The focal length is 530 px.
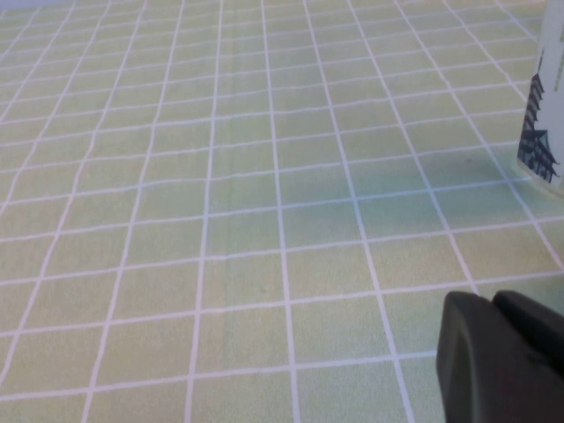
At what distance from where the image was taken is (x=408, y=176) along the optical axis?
339mm

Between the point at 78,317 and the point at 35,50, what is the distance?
387 millimetres

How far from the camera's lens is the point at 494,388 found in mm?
76

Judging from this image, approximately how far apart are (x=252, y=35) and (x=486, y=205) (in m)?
0.315

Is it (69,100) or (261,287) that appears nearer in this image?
(261,287)

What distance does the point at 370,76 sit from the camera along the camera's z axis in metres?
0.442

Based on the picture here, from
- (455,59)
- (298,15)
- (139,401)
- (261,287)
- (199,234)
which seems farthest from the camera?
(298,15)

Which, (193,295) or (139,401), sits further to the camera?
(193,295)

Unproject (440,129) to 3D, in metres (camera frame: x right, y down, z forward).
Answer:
(0.113, -0.062, 0.374)

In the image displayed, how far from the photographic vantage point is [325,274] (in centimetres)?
28.5

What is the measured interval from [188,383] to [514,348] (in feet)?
0.603

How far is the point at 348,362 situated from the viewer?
244 mm

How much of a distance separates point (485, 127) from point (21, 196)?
322 mm

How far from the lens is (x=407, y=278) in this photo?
0.278 m

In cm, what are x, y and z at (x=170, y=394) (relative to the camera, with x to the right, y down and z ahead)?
(-4.9, 7.9, 24.1)

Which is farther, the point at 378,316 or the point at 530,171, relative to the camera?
the point at 530,171

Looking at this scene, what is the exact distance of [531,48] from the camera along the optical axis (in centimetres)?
45.2

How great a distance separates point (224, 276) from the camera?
292mm

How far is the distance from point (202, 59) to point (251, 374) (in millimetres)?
344

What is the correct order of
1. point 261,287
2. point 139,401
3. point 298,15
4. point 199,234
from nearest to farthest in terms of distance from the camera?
point 139,401, point 261,287, point 199,234, point 298,15

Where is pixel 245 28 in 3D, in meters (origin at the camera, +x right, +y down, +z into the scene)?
(-0.034, -0.194, 0.544)

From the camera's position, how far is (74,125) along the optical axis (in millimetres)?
433

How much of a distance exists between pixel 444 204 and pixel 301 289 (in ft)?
0.344
